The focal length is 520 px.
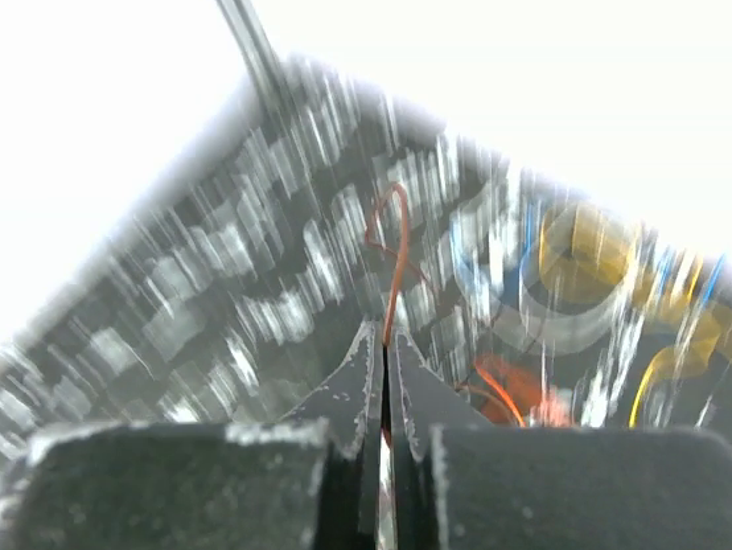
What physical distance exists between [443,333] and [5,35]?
19.17 inches

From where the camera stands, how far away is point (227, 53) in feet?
2.151

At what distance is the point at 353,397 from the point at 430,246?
470 mm

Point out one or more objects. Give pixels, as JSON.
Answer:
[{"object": "rust-orange cable", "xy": [398, 265]}]

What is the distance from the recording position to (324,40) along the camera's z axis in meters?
0.576

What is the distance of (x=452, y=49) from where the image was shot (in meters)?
0.451

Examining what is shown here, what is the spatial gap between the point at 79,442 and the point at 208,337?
1.784 ft

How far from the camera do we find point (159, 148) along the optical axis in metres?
0.657

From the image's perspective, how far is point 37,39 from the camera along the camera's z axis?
495 millimetres

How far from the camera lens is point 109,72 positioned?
560mm

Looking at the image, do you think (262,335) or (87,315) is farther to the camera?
(87,315)

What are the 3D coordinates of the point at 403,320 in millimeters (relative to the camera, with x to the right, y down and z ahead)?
(38, 46, 522)

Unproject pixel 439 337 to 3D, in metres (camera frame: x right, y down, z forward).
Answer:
(0.072, 0.061, 0.507)

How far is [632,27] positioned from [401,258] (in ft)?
0.979

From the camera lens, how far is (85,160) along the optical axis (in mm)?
593

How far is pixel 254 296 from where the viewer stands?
567 mm

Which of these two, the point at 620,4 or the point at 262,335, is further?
the point at 262,335

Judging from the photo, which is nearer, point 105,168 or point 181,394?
point 181,394
